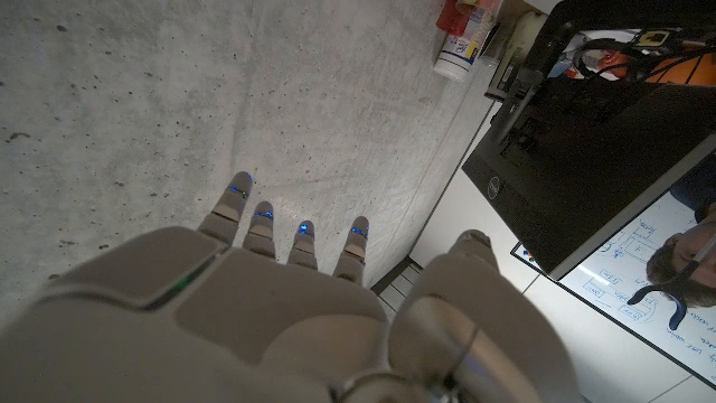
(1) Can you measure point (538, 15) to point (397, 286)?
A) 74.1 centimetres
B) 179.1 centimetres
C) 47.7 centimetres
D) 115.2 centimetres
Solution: B)
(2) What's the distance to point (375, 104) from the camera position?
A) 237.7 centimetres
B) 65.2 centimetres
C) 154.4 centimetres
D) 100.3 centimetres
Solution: B)
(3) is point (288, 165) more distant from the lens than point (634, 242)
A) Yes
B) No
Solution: B)
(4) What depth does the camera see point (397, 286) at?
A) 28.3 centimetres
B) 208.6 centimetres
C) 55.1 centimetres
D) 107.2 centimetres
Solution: B)
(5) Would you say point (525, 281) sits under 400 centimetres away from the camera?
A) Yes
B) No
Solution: A)
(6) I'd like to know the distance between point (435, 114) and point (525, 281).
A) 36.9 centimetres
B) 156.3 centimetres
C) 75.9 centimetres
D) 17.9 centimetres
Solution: B)
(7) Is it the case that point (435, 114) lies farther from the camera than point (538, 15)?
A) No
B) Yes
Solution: B)
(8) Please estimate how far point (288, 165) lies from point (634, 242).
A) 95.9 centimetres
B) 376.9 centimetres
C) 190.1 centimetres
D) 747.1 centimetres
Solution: C)
